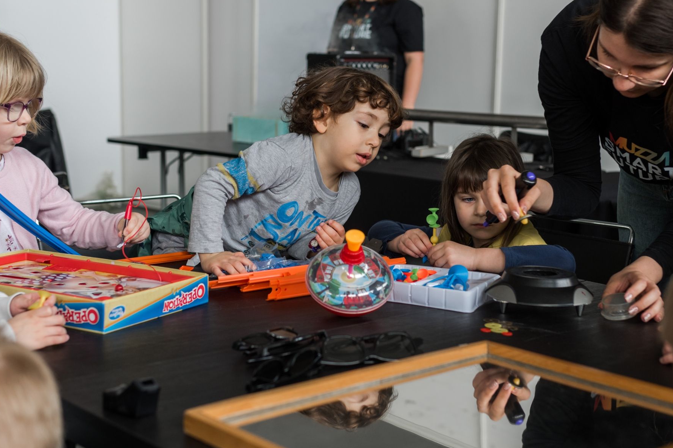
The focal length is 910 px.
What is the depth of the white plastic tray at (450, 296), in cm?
159.9
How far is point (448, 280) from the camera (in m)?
1.627
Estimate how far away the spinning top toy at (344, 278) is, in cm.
152.6
